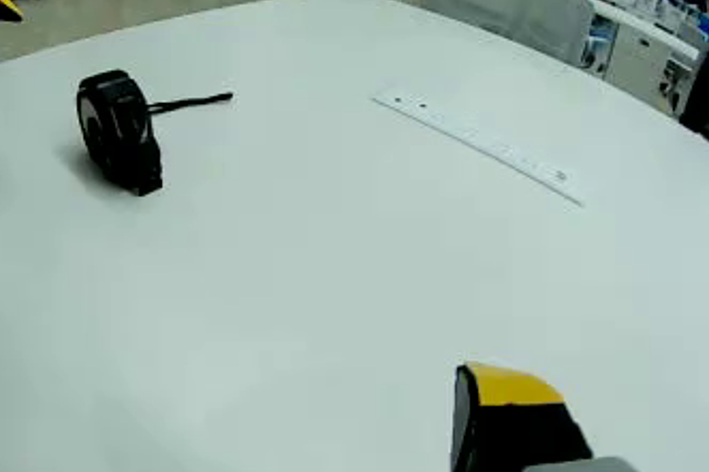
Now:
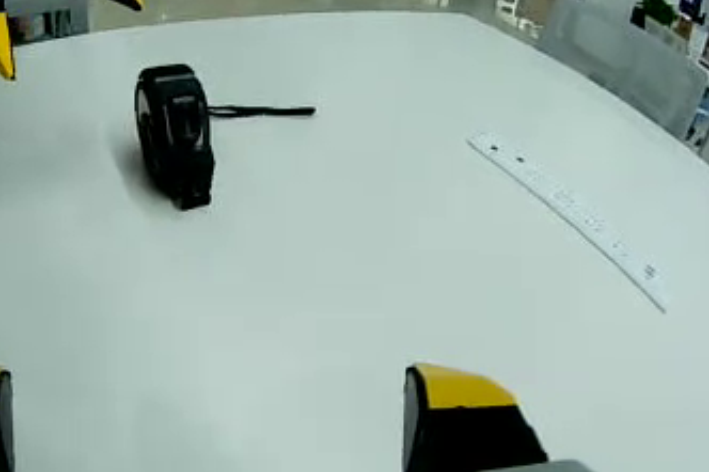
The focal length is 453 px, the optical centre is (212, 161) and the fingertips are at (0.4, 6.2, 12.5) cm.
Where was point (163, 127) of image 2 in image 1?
[111, 126]
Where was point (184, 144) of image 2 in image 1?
[132, 137]
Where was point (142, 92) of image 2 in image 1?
[85, 100]
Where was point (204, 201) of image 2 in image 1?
[158, 185]
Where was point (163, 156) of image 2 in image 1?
[114, 153]
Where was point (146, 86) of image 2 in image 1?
[89, 93]
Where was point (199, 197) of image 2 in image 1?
[154, 181]
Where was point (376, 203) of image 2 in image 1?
[306, 163]
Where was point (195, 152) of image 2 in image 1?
[141, 144]
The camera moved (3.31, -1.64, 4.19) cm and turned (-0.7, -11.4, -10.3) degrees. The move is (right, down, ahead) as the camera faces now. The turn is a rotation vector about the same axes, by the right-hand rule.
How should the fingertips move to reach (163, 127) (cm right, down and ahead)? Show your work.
Same point in image 1: (111, 126)
Lens distortion: small
With the camera's turn undone = (111, 126) rotated by (0.7, 11.4, 10.3) degrees = (210, 112)
Disparity in x = 210 - 163 = 47 px
Pixels from centre = 210 - 212 = -2 px
Depth = (focal length · move right - pixels from centre · move ahead) / disparity = (453 · 3.31 - (-2) · 4.19) / 47 = (1499.43 - (-8.38)) / 47 = 1507.81 / 47 = 32.1 cm
Right of the camera = (x - centre x) · depth / focal length = (163 - 212) · 32.1 / 453 = -3.5 cm
Down from the camera = (y - centre y) · depth / focal length = (127 - 161) · 32.1 / 453 = -2.4 cm
From the fingertips = (right, down, depth) - fingertips = (-3.5, -2.4, 32.1) - (0.4, 6.2, 12.5) = (-3.9, -8.6, 19.6) cm
Between the fingers? no
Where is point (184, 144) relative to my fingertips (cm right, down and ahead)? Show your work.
Same point in image 1: (132, 137)
Lens distortion: small
With the camera's turn undone = (132, 137) rotated by (0.7, 11.4, 10.3) degrees = (228, 126)
Disparity in x = 228 - 184 = 44 px
Pixels from centre = 228 - 212 = 16 px
Depth = (focal length · move right - pixels from centre · move ahead) / disparity = (453 · 3.31 - 16 · 4.19) / 44 = (1499.43 - 67.04) / 44 = 1432.39 / 44 = 32.6 cm
Right of the camera = (x - centre x) · depth / focal length = (184 - 212) · 32.6 / 453 = -2.0 cm
Down from the camera = (y - centre y) · depth / focal length = (144 - 161) · 32.6 / 453 = -1.2 cm
From the fingertips = (right, down, depth) - fingertips = (-2.0, -1.2, 32.6) - (0.4, 6.2, 12.5) = (-2.4, -7.4, 20.1) cm
Between the fingers? no
